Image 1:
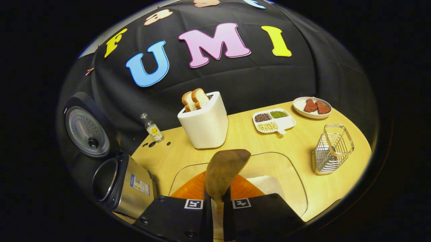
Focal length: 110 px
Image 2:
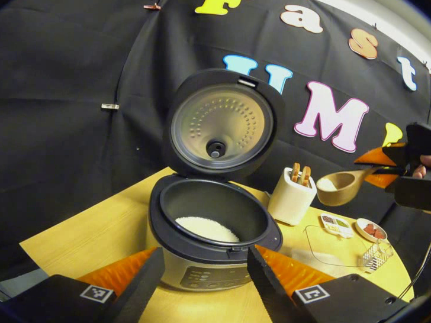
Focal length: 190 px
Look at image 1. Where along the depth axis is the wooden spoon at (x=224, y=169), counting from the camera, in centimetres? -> 8.6
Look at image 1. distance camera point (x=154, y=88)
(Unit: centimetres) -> 54.9
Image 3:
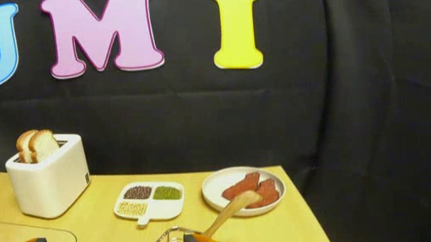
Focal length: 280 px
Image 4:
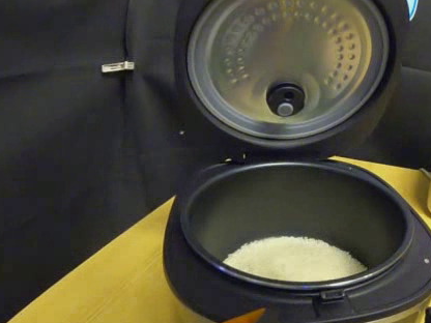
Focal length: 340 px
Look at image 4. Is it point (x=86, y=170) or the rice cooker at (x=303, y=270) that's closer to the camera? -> rice cooker at (x=303, y=270)
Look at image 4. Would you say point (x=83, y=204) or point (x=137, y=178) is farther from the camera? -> point (x=137, y=178)
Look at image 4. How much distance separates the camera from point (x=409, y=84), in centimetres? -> 66.7
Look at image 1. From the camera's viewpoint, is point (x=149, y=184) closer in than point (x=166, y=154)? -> yes
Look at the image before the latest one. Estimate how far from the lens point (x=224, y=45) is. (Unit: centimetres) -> 84.1
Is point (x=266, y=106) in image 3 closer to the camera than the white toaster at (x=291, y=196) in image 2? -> no
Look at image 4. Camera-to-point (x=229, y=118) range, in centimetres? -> 36.1
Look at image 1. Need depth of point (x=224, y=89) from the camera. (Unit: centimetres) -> 58.3
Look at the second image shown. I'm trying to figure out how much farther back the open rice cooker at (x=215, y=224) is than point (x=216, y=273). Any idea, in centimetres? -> 21.9
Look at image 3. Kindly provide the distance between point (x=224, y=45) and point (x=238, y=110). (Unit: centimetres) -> 24.4
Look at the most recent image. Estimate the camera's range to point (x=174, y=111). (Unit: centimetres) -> 97.1
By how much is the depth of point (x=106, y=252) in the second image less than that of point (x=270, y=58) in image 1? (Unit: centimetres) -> 20.2
